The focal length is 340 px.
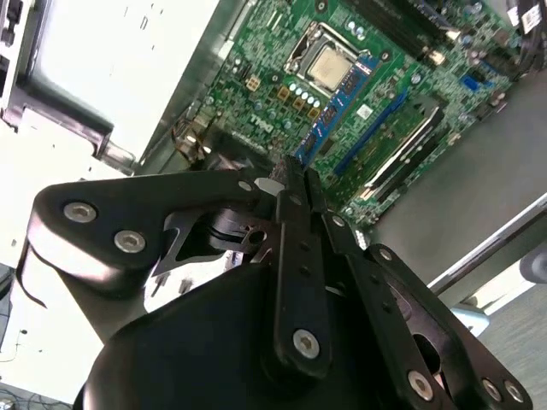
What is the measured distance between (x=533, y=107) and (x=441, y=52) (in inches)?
3.66

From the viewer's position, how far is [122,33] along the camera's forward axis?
0.19 metres

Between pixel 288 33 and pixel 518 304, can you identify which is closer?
pixel 288 33

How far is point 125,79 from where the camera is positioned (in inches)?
7.92

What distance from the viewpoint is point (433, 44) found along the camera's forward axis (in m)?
0.30

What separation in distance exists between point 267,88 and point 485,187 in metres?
0.22

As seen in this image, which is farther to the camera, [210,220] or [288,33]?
[288,33]

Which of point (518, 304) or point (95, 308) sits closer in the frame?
point (95, 308)

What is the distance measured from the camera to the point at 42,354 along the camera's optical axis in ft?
5.54

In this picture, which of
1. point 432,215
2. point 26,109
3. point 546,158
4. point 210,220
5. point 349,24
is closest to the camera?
point 210,220

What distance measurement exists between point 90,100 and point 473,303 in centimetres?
54.5

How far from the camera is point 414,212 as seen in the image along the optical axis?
1.194ft

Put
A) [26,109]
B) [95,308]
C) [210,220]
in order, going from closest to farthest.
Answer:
[95,308], [210,220], [26,109]

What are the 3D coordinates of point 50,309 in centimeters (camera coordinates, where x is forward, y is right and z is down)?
(7.5, -5.0, 2.4)

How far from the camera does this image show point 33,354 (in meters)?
1.70

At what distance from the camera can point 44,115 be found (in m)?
0.20

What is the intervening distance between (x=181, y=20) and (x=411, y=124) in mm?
202

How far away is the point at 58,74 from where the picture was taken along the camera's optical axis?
20.1 centimetres

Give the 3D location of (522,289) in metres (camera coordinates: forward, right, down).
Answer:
(0.478, 0.358, 0.124)

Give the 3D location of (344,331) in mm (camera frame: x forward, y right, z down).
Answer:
(83, 18, 32)

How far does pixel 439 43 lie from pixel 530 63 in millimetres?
72

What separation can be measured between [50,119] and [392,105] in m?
0.29

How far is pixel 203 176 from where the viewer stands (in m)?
0.11
